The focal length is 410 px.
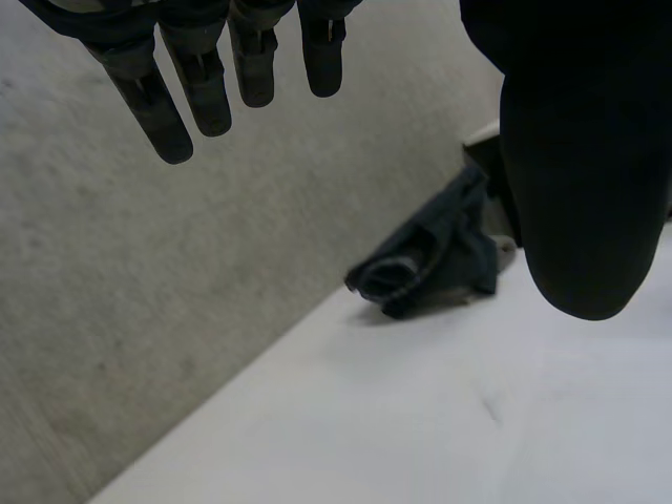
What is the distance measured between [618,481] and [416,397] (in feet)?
0.69

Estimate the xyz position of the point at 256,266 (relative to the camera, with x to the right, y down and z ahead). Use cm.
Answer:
(-16.5, 2.2, 85.0)

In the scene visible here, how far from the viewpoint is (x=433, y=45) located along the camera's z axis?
1.65m

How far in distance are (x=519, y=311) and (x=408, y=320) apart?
0.570ft

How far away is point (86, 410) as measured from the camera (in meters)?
0.59

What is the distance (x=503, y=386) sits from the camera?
42.4 cm

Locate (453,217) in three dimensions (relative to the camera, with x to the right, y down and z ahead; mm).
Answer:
(164, -53, 582)

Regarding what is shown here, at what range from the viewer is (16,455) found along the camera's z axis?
1.725 feet

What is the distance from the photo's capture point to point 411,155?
1.39 metres

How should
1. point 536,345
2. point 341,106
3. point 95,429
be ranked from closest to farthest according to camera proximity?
point 536,345 < point 95,429 < point 341,106

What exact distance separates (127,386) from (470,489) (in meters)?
0.53

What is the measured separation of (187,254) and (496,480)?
1.984 feet

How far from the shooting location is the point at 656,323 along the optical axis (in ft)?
1.36

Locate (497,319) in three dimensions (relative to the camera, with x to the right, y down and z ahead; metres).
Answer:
(0.214, 0.086, 0.549)

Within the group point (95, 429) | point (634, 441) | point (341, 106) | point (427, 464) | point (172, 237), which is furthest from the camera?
point (341, 106)

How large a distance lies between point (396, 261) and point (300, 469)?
12.21 inches

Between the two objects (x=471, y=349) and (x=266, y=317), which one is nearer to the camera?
(x=471, y=349)

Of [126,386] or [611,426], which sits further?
[126,386]

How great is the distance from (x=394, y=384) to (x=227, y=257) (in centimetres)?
43.7

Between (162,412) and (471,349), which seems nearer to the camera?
(471,349)

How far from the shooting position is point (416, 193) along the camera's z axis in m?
1.37

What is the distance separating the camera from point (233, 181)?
84.4 centimetres

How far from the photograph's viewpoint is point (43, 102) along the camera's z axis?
61.6 cm
